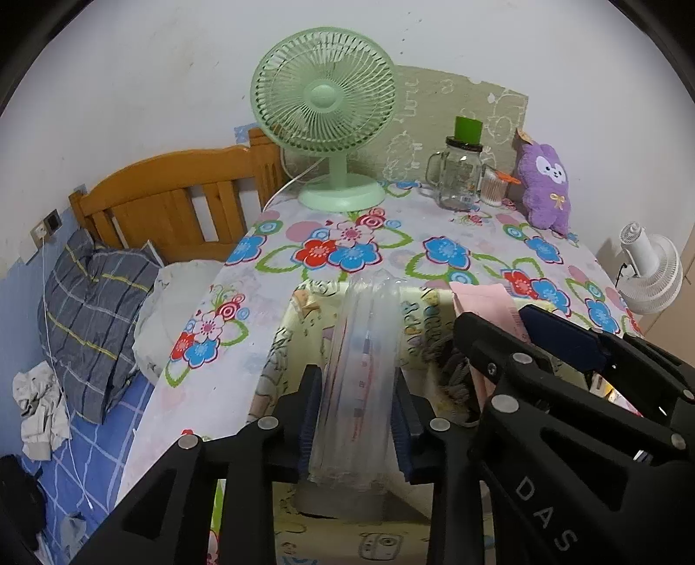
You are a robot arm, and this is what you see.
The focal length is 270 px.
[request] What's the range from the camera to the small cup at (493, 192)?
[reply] Around 487 millimetres.
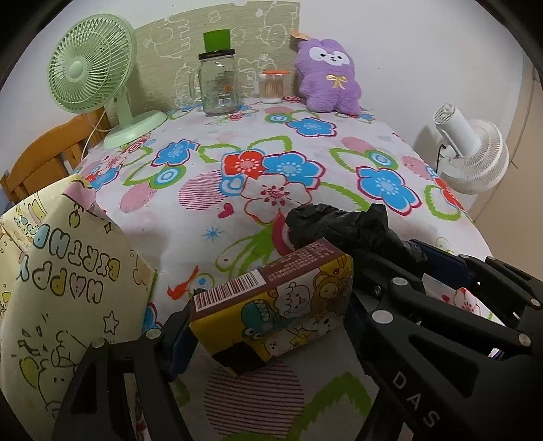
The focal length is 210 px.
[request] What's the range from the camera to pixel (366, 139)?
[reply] Around 281 millimetres.
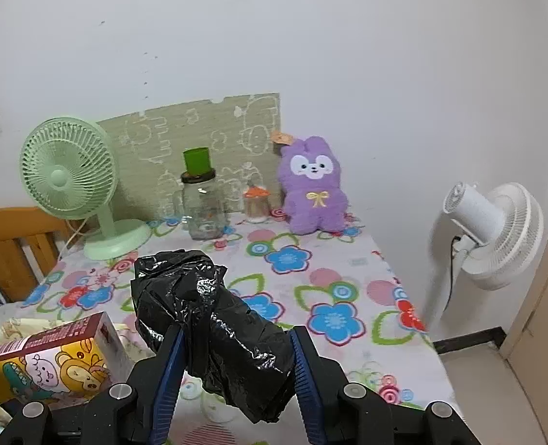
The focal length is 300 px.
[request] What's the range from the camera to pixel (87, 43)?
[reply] Around 523 millimetres.
